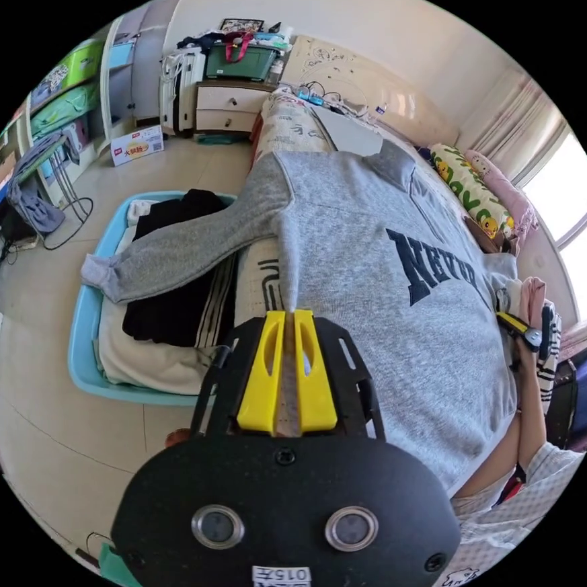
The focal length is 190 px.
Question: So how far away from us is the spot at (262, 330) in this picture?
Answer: Somewhere near 10.3 centimeters.

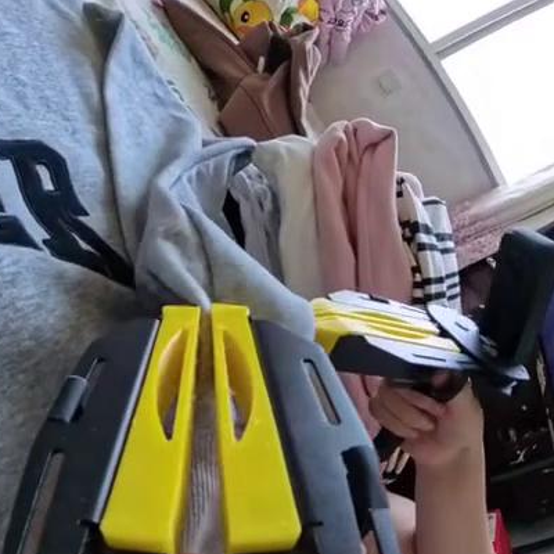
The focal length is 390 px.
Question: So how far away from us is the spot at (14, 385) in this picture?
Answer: Somewhere near 14.6 centimeters.

